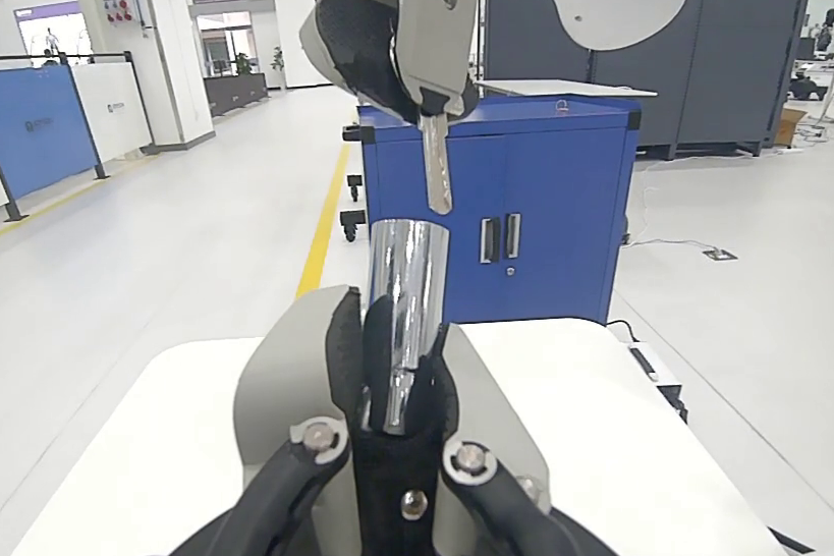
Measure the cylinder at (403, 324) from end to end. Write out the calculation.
Physical size ≈ 5.0 cm
Endpoints: (396, 434), (410, 220)
Size in pixels = √((410 - 396)² + (434 - 220)²) = 214 px
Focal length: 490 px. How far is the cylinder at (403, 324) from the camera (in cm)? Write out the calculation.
Depth = focal length × physical size / size in pixels = 490 × 5.0 / 214 = 11.4 cm
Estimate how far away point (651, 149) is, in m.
4.023
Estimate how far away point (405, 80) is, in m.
0.139
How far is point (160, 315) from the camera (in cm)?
213.2
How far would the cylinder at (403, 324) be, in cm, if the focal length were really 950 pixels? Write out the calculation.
Depth = focal length × physical size / size in pixels = 950 × 5.0 / 214 = 22.2 cm
